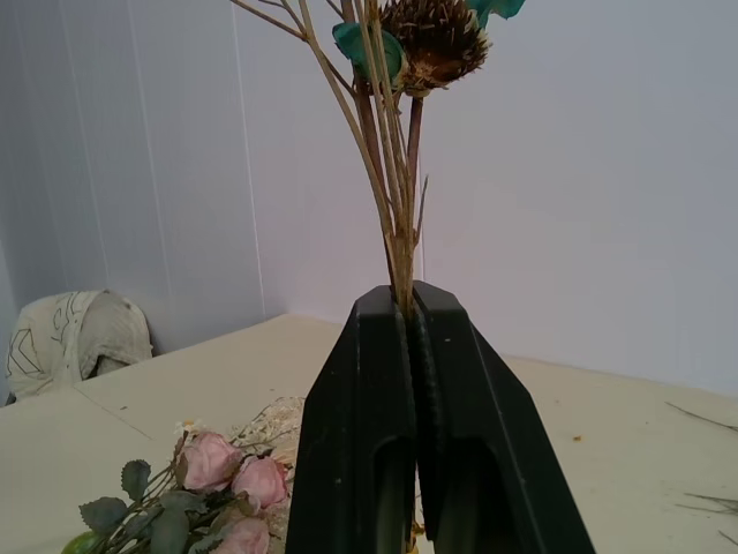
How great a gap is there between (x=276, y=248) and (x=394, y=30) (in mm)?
750

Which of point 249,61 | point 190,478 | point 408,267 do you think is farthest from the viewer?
point 249,61

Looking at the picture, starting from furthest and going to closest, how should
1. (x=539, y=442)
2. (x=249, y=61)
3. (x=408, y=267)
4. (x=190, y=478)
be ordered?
(x=249, y=61)
(x=190, y=478)
(x=408, y=267)
(x=539, y=442)

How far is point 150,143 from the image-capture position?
91.7 centimetres

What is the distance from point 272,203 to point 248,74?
22.4 cm

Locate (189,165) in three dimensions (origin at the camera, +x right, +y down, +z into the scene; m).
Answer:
(-0.334, -0.214, 0.880)

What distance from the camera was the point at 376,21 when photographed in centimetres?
8.9

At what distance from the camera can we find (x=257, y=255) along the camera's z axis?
848mm

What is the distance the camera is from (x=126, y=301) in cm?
103.3

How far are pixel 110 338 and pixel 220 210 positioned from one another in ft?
1.266

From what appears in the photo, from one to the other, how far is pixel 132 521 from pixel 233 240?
2.149 ft

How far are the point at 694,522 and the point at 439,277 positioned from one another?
0.385m

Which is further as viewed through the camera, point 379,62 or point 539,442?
point 379,62

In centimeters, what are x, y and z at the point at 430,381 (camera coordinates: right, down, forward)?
(1.0, 1.5, 6.5)

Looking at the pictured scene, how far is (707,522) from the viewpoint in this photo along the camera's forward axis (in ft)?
1.006

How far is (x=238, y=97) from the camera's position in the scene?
798mm

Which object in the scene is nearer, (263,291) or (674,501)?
(674,501)

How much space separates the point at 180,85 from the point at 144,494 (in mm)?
788

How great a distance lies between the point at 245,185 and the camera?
0.831 metres

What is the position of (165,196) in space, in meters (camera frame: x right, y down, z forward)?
(-0.400, -0.160, 0.923)

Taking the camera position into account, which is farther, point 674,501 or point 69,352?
point 69,352

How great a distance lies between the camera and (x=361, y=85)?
0.309 ft

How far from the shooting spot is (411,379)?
66 millimetres
